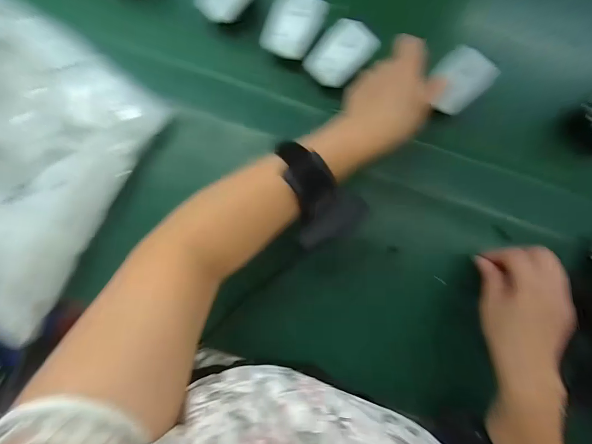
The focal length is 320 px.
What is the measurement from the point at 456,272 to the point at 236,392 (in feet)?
0.916

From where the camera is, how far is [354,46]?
0.350 meters

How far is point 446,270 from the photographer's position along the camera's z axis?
0.370m

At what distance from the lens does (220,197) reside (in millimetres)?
252

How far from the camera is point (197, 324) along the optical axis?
0.792ft

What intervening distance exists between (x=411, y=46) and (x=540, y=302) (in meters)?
0.262

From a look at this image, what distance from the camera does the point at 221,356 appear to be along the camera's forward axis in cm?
37.1

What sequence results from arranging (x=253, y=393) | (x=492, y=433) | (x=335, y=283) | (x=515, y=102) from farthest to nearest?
(x=515, y=102)
(x=335, y=283)
(x=492, y=433)
(x=253, y=393)

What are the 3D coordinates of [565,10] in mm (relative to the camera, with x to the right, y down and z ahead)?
(827, -648, 989)

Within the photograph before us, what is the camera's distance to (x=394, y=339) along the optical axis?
0.383m

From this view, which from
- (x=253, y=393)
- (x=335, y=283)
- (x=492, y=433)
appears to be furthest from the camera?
(x=335, y=283)

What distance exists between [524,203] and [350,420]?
366mm

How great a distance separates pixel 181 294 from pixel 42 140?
0.805 ft

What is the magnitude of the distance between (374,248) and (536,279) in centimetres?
17.2

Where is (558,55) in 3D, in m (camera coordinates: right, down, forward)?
(0.829, -0.525, 1.017)

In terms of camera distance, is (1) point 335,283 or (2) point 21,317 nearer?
(2) point 21,317

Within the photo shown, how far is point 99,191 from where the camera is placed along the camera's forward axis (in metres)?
0.341

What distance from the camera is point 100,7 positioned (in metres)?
0.376

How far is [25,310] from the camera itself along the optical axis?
318 mm

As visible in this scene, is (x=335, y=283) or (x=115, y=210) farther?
(x=335, y=283)

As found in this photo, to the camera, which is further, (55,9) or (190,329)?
(55,9)

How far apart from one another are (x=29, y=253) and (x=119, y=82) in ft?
0.651

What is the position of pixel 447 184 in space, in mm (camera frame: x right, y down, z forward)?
(206, -51, 436)
